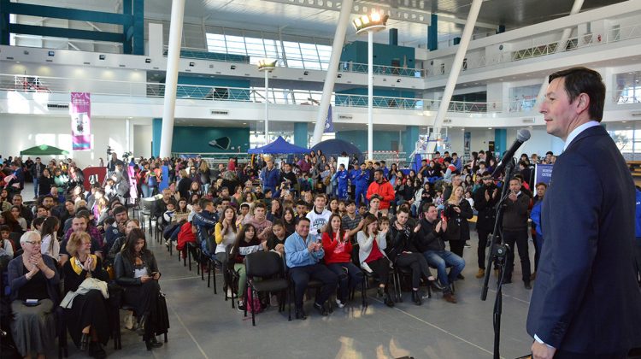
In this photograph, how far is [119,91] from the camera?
92.7ft

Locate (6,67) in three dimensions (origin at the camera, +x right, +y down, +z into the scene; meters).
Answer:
(-18.05, -6.46, 27.34)

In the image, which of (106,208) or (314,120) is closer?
(106,208)

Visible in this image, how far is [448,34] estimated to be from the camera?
147ft

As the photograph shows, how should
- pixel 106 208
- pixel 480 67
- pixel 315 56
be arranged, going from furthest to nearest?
pixel 315 56
pixel 480 67
pixel 106 208

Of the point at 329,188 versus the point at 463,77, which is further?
the point at 463,77

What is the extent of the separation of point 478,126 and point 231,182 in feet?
76.5

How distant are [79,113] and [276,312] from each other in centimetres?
1367

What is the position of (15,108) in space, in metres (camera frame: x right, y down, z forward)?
(-14.22, -3.29, 22.20)

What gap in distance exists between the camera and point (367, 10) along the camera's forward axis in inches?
1297

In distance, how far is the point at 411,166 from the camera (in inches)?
891

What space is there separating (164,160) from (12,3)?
16.5 metres

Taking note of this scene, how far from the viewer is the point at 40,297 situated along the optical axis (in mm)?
4688

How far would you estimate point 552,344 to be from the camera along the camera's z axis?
1667mm

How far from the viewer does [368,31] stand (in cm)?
1705

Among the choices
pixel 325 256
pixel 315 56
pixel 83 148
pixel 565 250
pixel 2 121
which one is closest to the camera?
pixel 565 250

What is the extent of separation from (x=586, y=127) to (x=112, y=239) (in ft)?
21.1

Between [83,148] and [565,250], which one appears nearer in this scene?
[565,250]

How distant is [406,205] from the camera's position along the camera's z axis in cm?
714

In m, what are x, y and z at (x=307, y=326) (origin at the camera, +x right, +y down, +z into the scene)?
(-0.16, 1.73, 5.59)

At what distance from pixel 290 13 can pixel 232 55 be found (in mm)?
5747

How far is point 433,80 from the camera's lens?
37750 mm

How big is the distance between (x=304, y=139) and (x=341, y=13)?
8.77m
